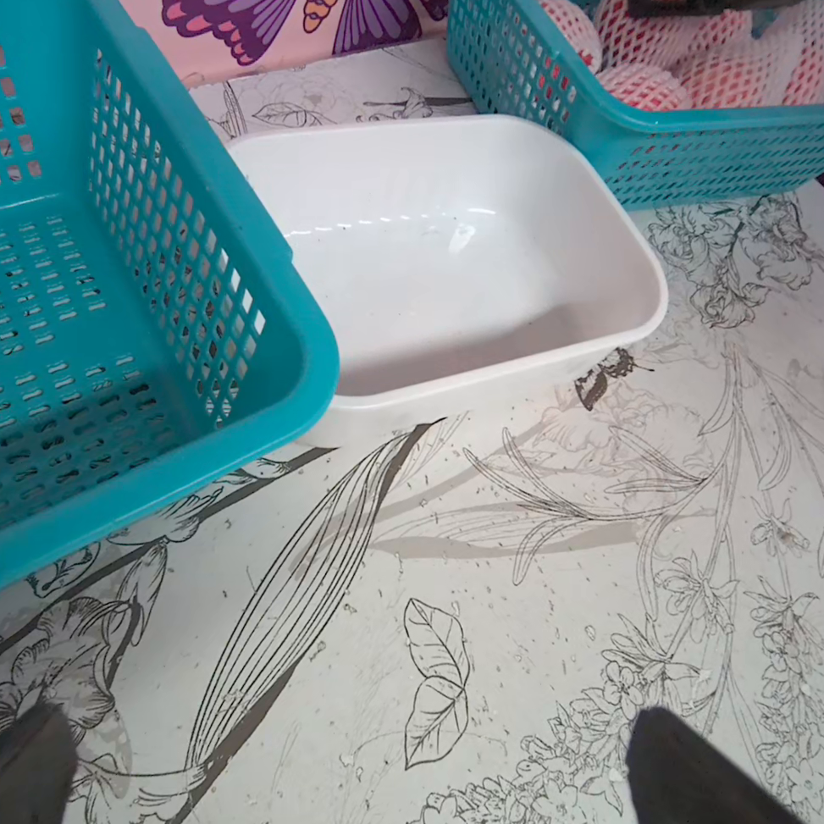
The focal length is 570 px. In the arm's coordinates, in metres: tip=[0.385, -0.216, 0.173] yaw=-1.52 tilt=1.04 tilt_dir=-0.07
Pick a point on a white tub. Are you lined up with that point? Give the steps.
White tub: pixel (445, 288)
Where the gripper would land if it went straight down: (272, 770)
Gap right in the image ~ 0.092 m
Gap up in the image ~ 0.250 m
Image right, in the arm's axes = (cos(yaw), sin(yaw)) = (cos(-1.52), sin(-1.52)) = (0.051, -0.999)
Image up, in the arm's axes = (-sin(yaw), cos(yaw)) = (0.999, 0.051)
Move = gap right * image right + gap up * image up = 0.092 * (0.051, -0.999) + 0.250 * (0.999, 0.051) = (0.254, -0.079) m
Target = tip + move = (0.385, -0.216) + (0.254, -0.079) = (0.639, -0.295) m
Length of the move = sqrt(0.254**2 + (-0.079)**2) = 0.266 m
Lined up (within 0.02 m)? 0.266 >= 0.02, so no
